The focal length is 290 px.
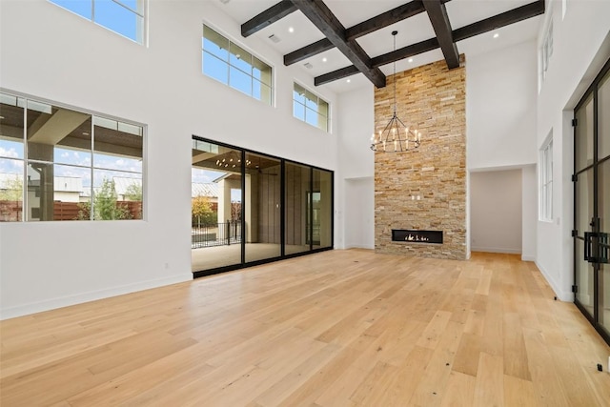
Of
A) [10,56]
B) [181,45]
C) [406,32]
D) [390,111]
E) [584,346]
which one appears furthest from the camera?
[390,111]

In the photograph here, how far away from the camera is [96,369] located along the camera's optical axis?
2203mm

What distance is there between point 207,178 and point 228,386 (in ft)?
13.9

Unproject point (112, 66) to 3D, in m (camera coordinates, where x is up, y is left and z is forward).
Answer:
(1.97, 2.76, 4.11)

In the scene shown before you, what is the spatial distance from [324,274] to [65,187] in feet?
14.0

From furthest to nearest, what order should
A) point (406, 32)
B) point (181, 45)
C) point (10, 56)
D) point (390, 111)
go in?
point (390, 111) > point (406, 32) > point (181, 45) > point (10, 56)

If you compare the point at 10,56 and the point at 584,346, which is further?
the point at 10,56

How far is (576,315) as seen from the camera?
334 centimetres

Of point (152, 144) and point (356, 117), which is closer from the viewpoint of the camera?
point (152, 144)

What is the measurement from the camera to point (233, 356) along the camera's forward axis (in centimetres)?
238

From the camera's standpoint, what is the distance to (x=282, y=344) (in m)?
2.62

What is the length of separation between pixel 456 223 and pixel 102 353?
24.7 ft

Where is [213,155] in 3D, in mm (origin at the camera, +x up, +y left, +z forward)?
(954, 1840, 5719)

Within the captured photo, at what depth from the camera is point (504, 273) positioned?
579 centimetres

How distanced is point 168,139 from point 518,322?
550cm

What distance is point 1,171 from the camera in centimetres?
331

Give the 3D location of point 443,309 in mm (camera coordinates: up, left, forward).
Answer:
(-1325, -1737, 3580)

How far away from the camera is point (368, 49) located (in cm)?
714

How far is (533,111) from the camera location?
673 cm

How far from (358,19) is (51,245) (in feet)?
21.3

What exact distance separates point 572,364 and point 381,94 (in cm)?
790

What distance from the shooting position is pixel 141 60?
444 cm

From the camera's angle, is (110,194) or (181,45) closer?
(110,194)
